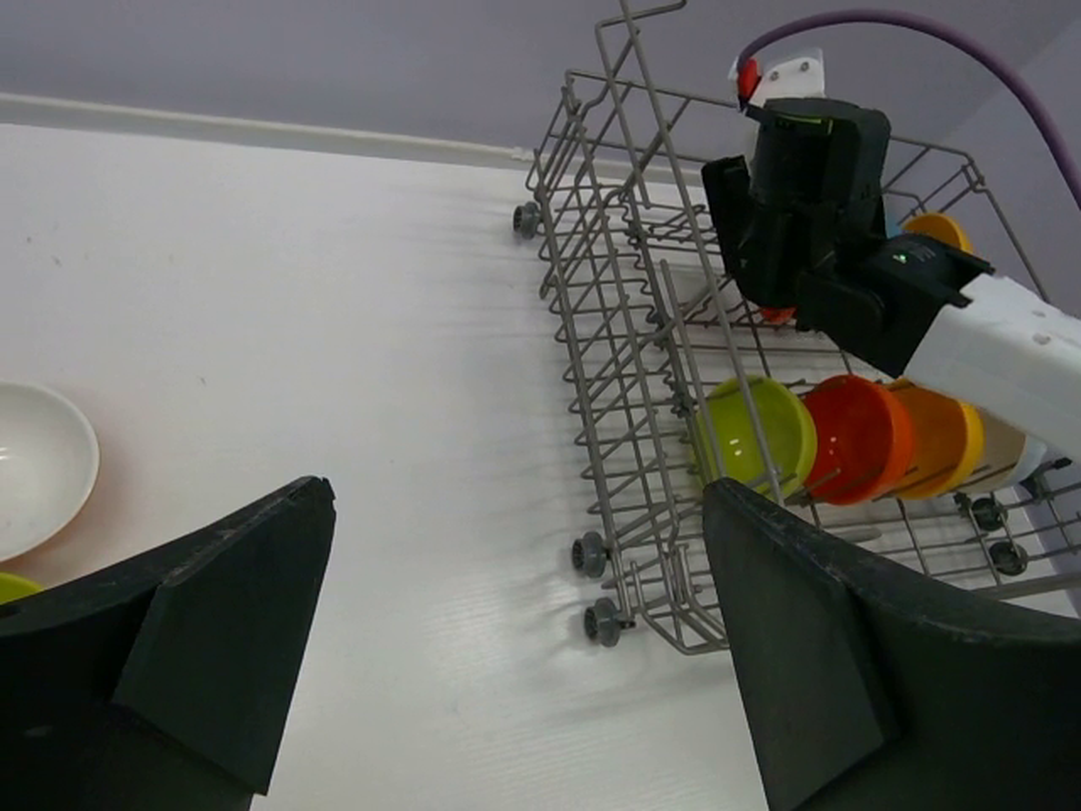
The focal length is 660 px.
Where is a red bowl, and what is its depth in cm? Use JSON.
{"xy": [862, 423], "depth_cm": 54.0}
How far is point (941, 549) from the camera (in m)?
0.638
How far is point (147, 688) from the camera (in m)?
0.080
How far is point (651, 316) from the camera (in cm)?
62.1
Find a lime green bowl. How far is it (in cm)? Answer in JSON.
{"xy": [786, 418], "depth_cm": 52.0}
